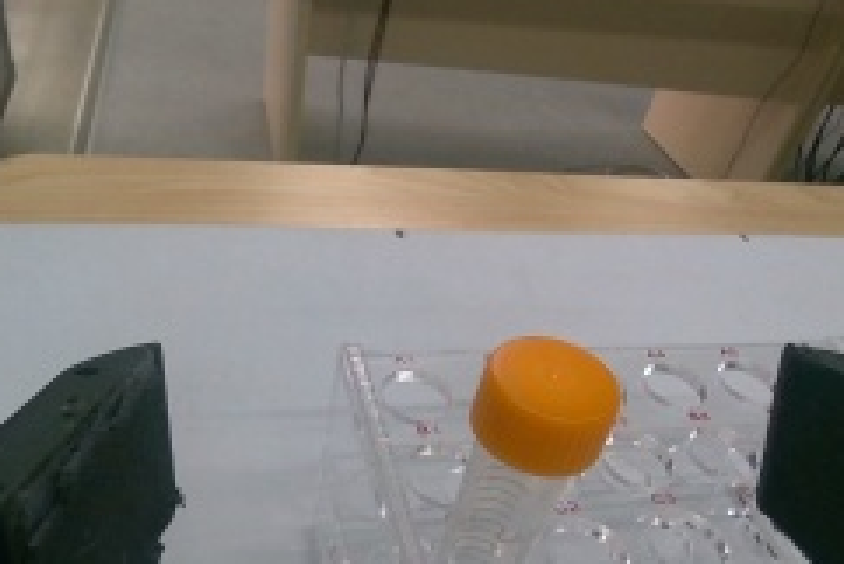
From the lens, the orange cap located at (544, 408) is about 11 cm away.
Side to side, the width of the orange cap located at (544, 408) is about 2 cm.
